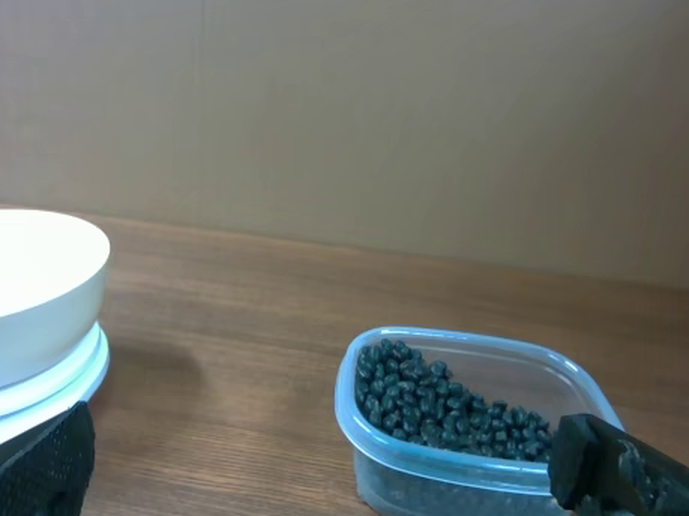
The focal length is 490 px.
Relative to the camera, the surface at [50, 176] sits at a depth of 24.8 inches.
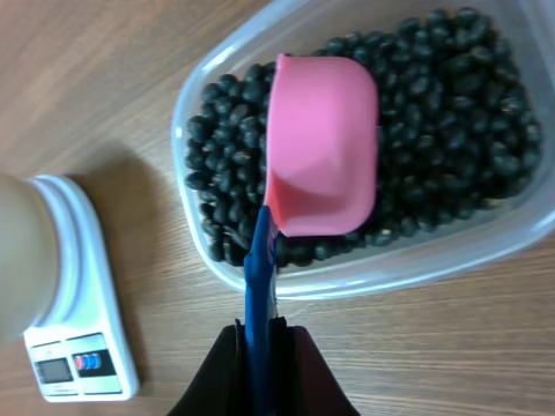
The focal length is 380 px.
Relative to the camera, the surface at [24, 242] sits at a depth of 10.8 inches.
